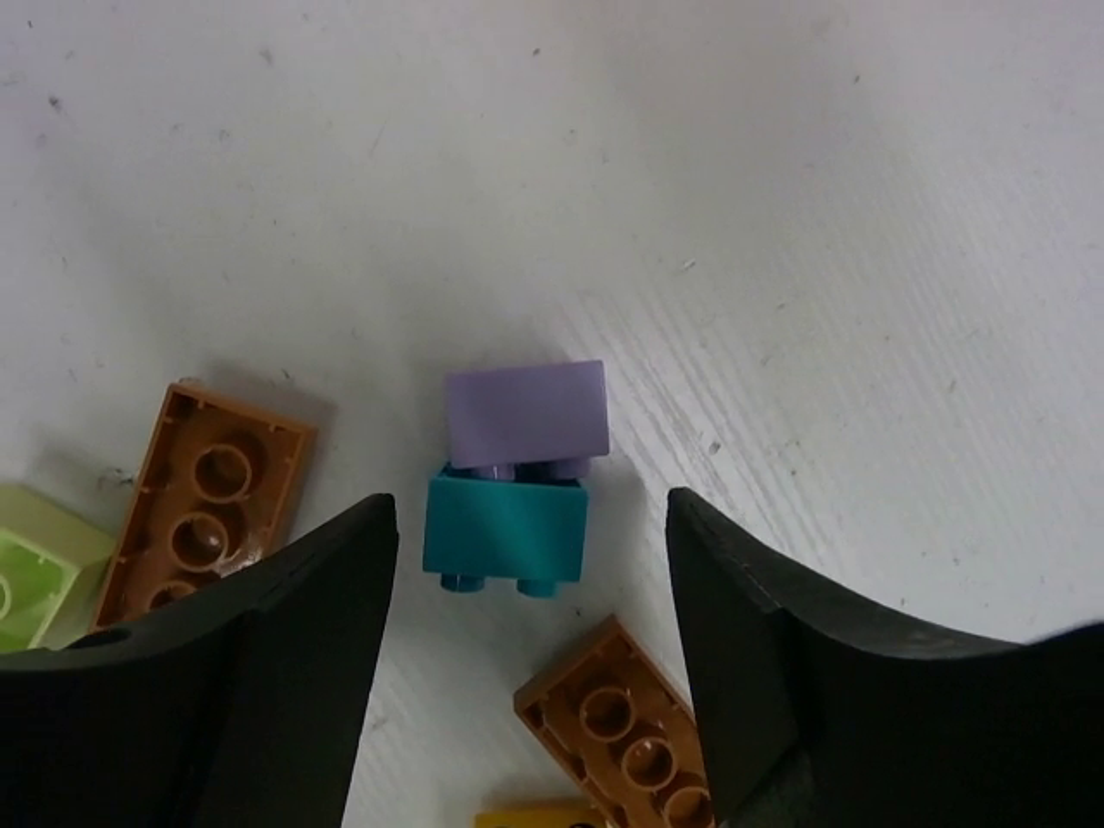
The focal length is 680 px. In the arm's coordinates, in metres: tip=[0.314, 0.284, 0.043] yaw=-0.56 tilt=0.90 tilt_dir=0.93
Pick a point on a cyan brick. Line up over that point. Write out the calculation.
Cyan brick: pixel (506, 535)
Spot straight below the gripper: (531, 507)
Error right in the picture ~ -0.005 m
Error up in the picture ~ -0.005 m
Picture right, in the arm's axes = (cos(yaw), sin(yaw)) = (cos(-0.56), sin(-0.56)) = (0.847, -0.531)
Picture up, in the arm's axes = (-sin(yaw), cos(yaw)) = (0.531, 0.847)
Move = error right * picture right + error up * picture up = -0.005 * (0.847, -0.531) + (-0.005) * (0.531, 0.847) = (-0.007, -0.002) m
Goal = tip + move = (0.314, 0.284) + (-0.007, -0.002) = (0.307, 0.282) m
Distance to move = sqrt((-0.007)**2 + (-0.002)**2) = 0.007 m
Lined up to begin with (within 0.02 m)? 0.007 < 0.02, so yes
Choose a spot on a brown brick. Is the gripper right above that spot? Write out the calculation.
Brown brick: pixel (207, 501)
Spot straight below the gripper: (531, 507)
Error right in the picture ~ -0.072 m
Error up in the picture ~ 0.002 m
Picture right, in the arm's axes = (cos(yaw), sin(yaw)) = (cos(-0.56), sin(-0.56)) = (0.847, -0.531)
Picture up, in the arm's axes = (-sin(yaw), cos(yaw)) = (0.531, 0.847)
Move = error right * picture right + error up * picture up = -0.072 * (0.847, -0.531) + 0.002 * (0.531, 0.847) = (-0.060, 0.040) m
Goal = tip + move = (0.314, 0.284) + (-0.060, 0.040) = (0.254, 0.324) m
Distance to move = sqrt((-0.060)**2 + 0.040**2) = 0.072 m
Lined up (within 0.02 m)? 0.072 >= 0.02, so no
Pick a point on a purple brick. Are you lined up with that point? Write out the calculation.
Purple brick: pixel (525, 409)
Spot straight below the gripper: (531, 507)
Error right in the picture ~ -0.001 m
Error up in the picture ~ 0.021 m
Picture right, in the arm's axes = (cos(yaw), sin(yaw)) = (cos(-0.56), sin(-0.56)) = (0.847, -0.531)
Picture up, in the arm's axes = (-sin(yaw), cos(yaw)) = (0.531, 0.847)
Move = error right * picture right + error up * picture up = -0.001 * (0.847, -0.531) + 0.021 * (0.531, 0.847) = (0.010, 0.018) m
Goal = tip + move = (0.314, 0.284) + (0.010, 0.018) = (0.324, 0.302) m
Distance to move = sqrt(0.010**2 + 0.018**2) = 0.021 m
Lined up (within 0.02 m)? 0.021 >= 0.02, so no
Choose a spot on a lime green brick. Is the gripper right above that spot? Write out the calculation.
Lime green brick: pixel (35, 578)
Spot straight below the gripper: (531, 507)
Error right in the picture ~ -0.102 m
Error up in the picture ~ -0.013 m
Picture right, in the arm's axes = (cos(yaw), sin(yaw)) = (cos(-0.56), sin(-0.56)) = (0.847, -0.531)
Picture up, in the arm's axes = (-sin(yaw), cos(yaw)) = (0.531, 0.847)
Move = error right * picture right + error up * picture up = -0.102 * (0.847, -0.531) + (-0.013) * (0.531, 0.847) = (-0.093, 0.043) m
Goal = tip + move = (0.314, 0.284) + (-0.093, 0.043) = (0.221, 0.327) m
Distance to move = sqrt((-0.093)**2 + 0.043**2) = 0.102 m
Lined up (within 0.02 m)? 0.102 >= 0.02, so no
